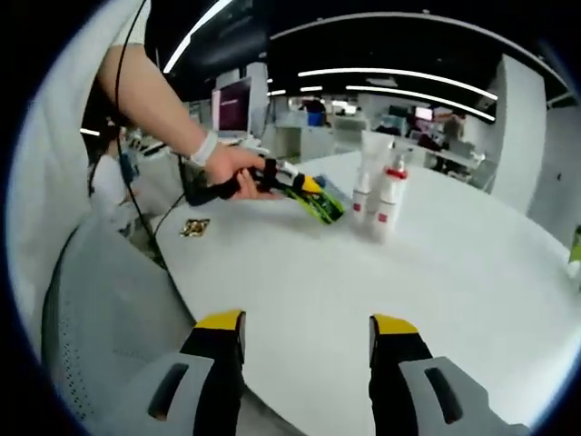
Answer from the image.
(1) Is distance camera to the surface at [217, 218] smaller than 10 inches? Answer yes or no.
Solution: no
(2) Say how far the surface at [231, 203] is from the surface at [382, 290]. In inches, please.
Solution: 15.6 inches
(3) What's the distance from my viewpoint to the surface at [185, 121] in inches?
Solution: 8.2 inches
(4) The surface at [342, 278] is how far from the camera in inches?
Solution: 10.4 inches
